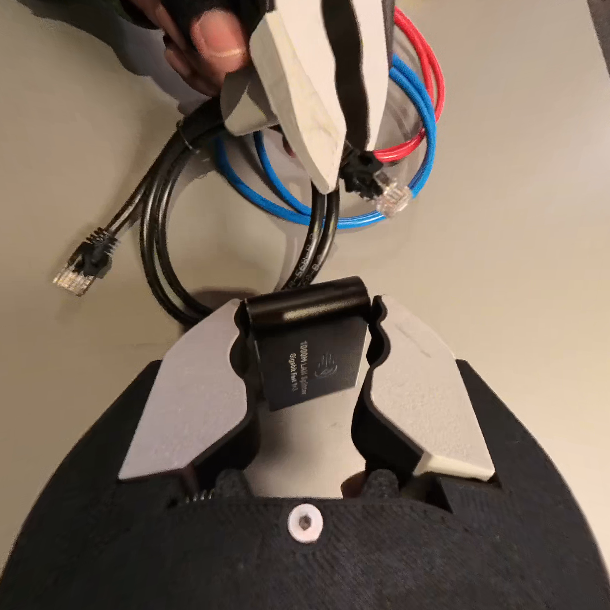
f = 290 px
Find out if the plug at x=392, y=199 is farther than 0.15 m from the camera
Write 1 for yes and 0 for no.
0

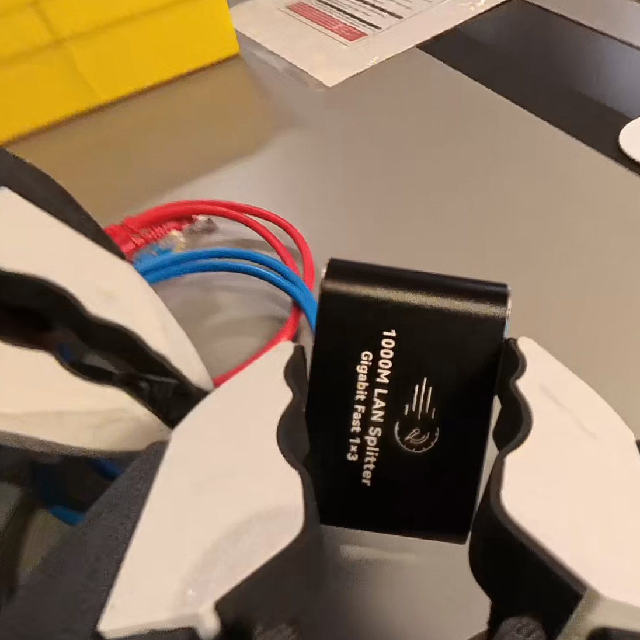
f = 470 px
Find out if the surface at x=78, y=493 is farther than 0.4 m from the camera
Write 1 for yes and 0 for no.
0

